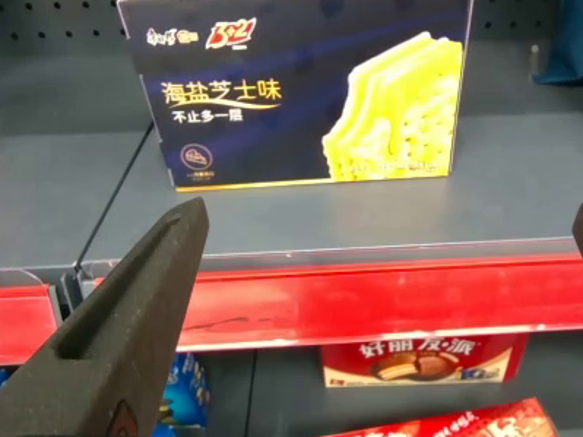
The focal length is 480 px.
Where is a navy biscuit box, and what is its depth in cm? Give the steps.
Pixel: (297, 86)
Edge pixels: (143, 87), (461, 69)
Size in pixels = √((461 - 143)² + (87 - 69)²) = 319 px
Real size ≈ 16.9 cm
Distance = focal length × real size / size in pixels = 480 × 16.9 / 319 = 25.4 cm
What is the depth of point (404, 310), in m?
0.246
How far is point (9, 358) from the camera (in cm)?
23.9
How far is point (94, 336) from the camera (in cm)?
7.9
